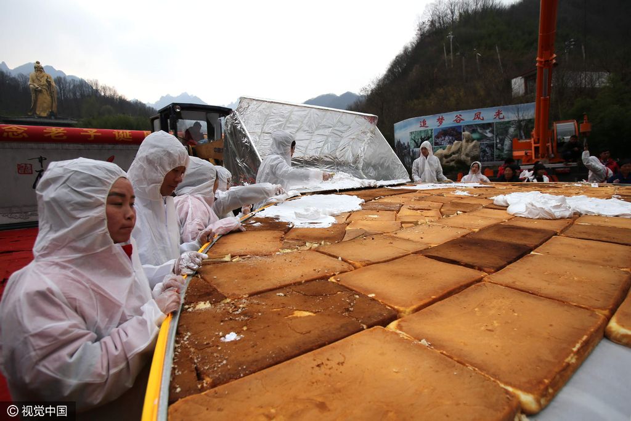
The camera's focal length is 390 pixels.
<question>Need depth of the worker bending over cake at column 161, row 208 from the camera. I need it in centimetres.</question>
<answer>262 cm.</answer>
<question>90 cm: is the worker bending over cake at column 161, row 208 wider than that?</question>
<answer>No.</answer>
